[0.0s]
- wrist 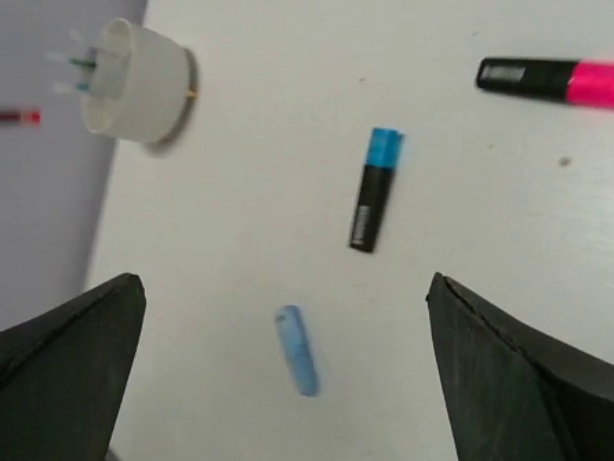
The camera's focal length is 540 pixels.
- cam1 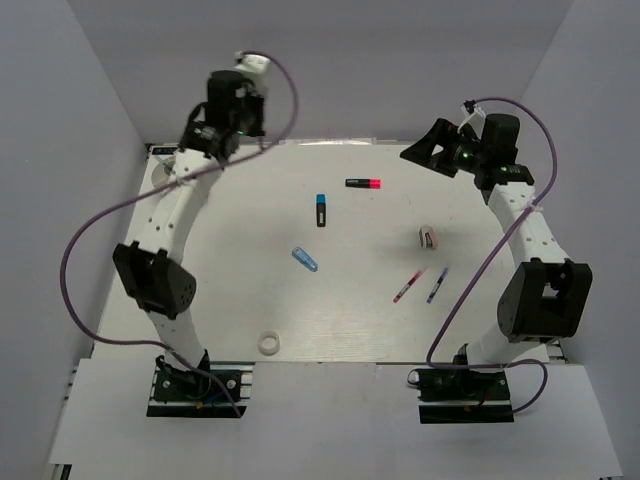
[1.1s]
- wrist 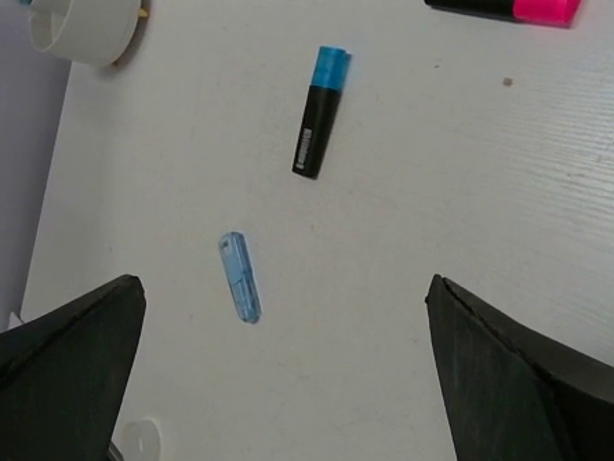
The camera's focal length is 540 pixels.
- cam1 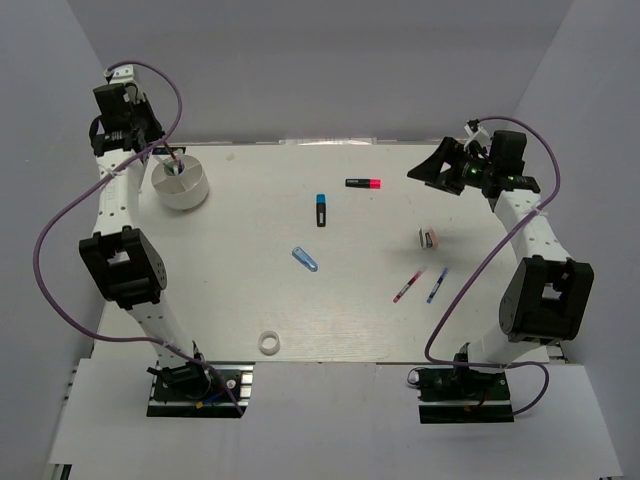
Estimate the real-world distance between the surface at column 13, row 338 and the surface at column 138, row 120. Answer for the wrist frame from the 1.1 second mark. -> 0.610 m
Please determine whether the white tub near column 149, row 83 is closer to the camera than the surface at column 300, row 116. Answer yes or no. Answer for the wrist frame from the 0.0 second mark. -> no
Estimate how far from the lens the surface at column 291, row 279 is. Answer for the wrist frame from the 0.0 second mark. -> 0.532 m
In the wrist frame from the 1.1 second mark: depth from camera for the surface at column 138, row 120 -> 0.666 m
